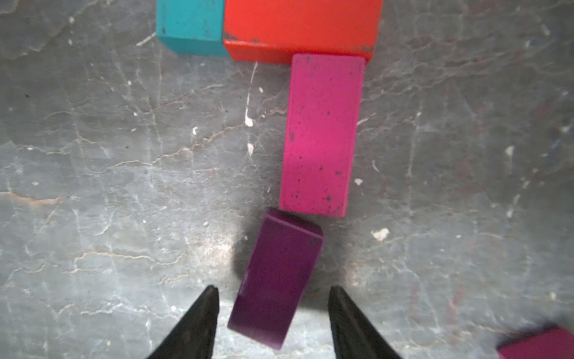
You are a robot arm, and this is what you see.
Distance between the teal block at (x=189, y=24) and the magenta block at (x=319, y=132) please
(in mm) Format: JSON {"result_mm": 66}
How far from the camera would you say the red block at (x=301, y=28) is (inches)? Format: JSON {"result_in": 3.0}
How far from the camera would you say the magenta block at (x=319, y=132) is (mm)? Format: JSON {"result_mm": 82}
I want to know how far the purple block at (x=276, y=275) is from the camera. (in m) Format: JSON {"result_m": 0.094}
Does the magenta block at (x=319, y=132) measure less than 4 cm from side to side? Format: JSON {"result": true}
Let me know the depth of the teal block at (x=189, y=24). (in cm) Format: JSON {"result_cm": 8.1}
